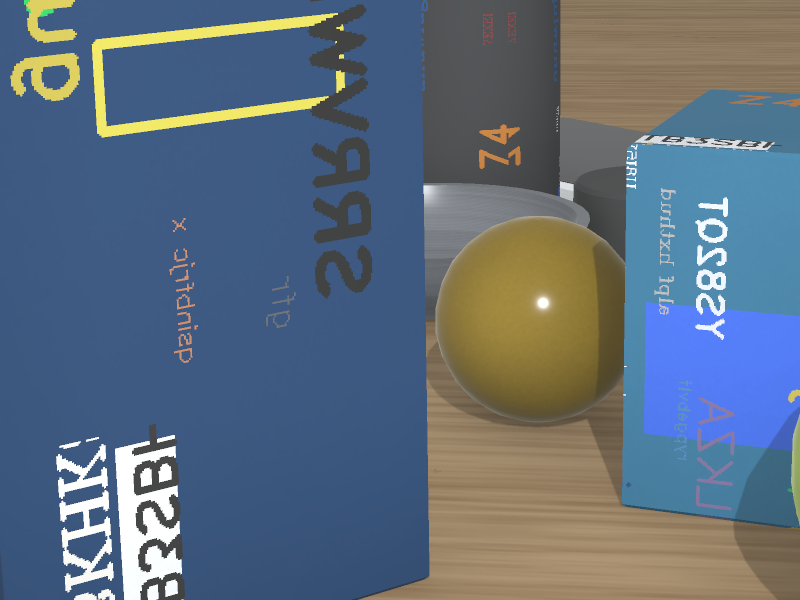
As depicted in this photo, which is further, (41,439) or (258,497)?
(258,497)

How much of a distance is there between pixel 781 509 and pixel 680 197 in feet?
0.195

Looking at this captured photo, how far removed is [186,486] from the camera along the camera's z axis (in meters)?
0.303

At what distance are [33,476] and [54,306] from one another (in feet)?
0.084

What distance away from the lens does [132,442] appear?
295 millimetres

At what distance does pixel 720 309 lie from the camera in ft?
1.138

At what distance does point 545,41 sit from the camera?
539mm

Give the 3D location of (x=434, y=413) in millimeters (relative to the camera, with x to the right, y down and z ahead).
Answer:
(7, 24, 417)

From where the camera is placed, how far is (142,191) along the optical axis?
0.941 ft

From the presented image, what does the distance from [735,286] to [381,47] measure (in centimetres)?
8.2

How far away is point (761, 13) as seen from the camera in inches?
39.19

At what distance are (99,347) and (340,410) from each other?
46 millimetres

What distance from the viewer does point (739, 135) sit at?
1.152 ft

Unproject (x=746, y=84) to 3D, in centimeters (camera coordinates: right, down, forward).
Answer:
(14.1, -8.8, 79.7)

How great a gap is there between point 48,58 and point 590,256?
15.0 centimetres

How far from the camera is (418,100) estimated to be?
312 millimetres

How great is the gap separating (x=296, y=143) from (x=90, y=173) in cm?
3.5

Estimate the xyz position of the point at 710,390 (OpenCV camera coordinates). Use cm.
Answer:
(5.6, 1.6, 35.2)

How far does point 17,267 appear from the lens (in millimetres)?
278

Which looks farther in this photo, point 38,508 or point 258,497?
point 258,497
